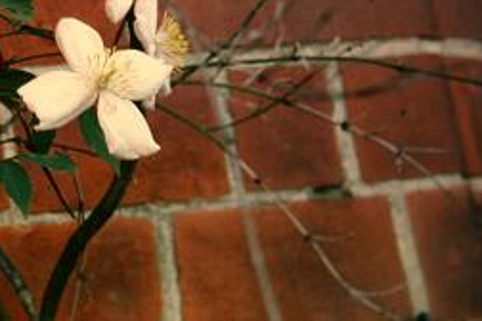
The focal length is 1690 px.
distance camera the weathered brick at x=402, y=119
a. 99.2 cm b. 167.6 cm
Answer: a. 99.2 cm
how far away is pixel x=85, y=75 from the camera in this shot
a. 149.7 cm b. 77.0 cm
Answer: b. 77.0 cm
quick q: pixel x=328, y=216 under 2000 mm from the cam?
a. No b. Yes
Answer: b. Yes
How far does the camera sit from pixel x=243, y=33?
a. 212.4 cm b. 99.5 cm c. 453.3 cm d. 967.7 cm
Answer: b. 99.5 cm
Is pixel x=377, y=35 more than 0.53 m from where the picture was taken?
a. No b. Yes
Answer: b. Yes
